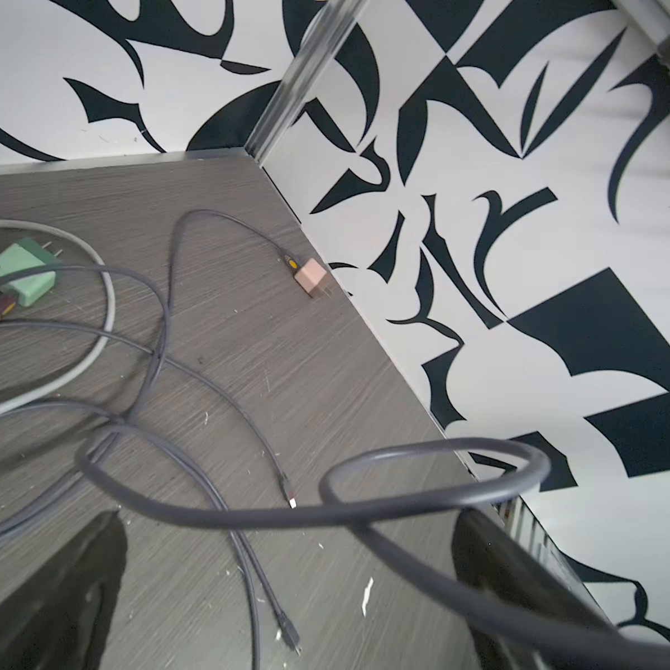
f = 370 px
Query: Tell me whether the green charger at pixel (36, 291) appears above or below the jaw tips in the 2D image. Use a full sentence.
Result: The green charger at pixel (36, 291) appears above the jaw tips in the 2D image.
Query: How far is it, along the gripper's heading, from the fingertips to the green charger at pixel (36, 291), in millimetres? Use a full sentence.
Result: The forward offset of the green charger at pixel (36, 291) from the gripper's fingertips along the gripper's axis is 248 mm.
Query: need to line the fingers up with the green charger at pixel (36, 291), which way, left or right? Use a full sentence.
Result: Compared with the jaws, the green charger at pixel (36, 291) is off to the left.
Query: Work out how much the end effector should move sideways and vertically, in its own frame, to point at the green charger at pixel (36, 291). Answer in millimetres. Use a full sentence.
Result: The in-plane displacement from the gripper axis to the green charger at pixel (36, 291) amounts to 220 mm left and 39 mm down.
